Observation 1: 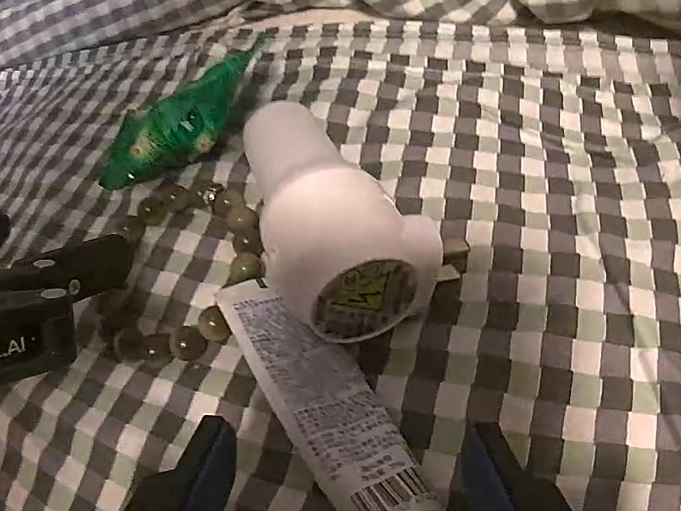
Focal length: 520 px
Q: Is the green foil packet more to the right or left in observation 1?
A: left
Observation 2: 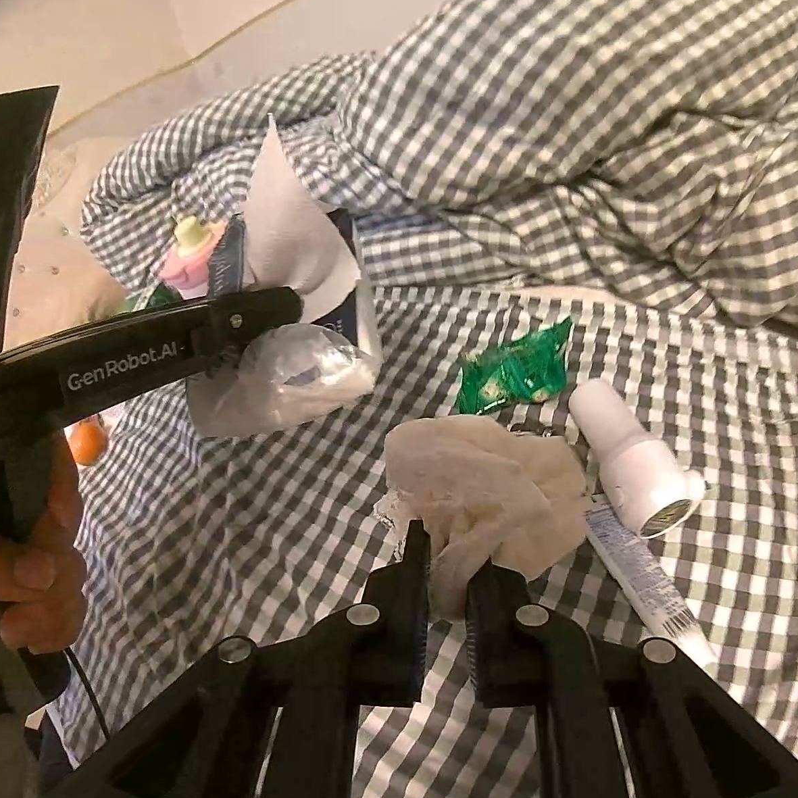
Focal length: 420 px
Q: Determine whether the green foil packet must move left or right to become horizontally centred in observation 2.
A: left
